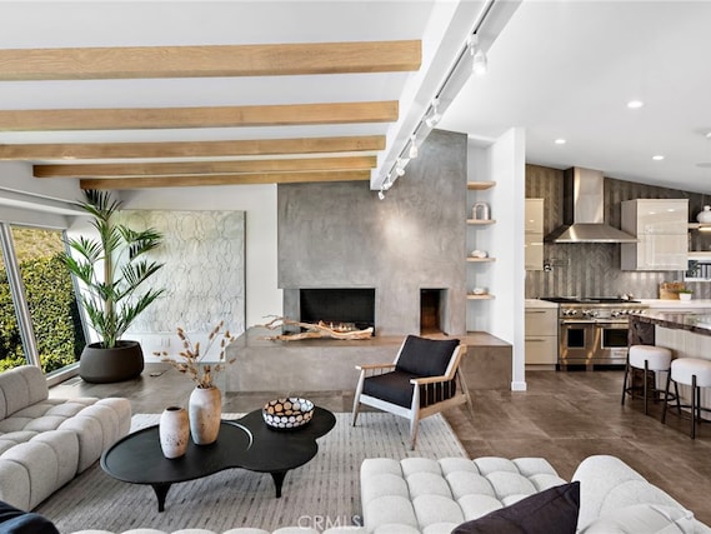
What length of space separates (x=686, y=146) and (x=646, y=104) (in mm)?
1513

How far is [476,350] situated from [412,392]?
1.68 m

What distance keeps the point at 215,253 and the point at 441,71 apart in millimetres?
4773

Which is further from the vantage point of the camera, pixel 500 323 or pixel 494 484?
pixel 500 323

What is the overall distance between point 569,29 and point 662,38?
0.59 meters

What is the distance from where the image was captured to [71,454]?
2.72 metres

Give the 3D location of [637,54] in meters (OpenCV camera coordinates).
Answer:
(1.96, -1.48, 3.14)

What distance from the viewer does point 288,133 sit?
406 centimetres

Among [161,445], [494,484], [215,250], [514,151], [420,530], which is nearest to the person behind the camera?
[420,530]

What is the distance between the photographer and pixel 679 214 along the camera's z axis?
6.54 metres

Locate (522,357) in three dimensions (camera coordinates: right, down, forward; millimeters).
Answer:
(1897, 1023, 5089)

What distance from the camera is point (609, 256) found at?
6867 mm

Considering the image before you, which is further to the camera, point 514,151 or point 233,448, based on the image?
point 514,151

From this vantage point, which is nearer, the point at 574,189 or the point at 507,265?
the point at 507,265

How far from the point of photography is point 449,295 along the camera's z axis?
5.61 meters

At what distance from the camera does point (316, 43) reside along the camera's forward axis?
91.1 inches

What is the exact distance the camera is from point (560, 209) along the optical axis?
683 cm

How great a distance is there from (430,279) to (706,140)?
323 cm

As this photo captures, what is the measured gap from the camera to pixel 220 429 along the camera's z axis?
9.96ft

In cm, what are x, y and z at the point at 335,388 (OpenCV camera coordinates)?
(-23, 136, 495)

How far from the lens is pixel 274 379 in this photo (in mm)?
4917

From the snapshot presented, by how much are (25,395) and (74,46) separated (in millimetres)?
2458

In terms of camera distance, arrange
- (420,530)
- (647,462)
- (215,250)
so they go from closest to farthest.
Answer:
(420,530) → (647,462) → (215,250)
